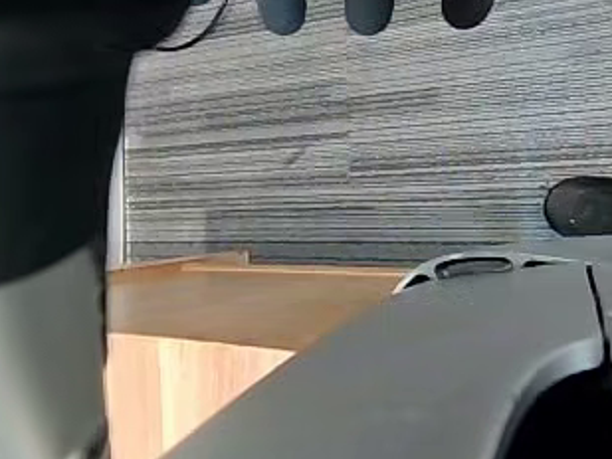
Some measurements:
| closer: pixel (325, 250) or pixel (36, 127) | Pixel (36, 127). |
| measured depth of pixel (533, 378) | 10.3 cm. |
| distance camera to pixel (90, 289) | 6.4 cm. |
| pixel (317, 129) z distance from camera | 79.9 cm. |
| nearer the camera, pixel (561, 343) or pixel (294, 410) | Pixel (294, 410). |
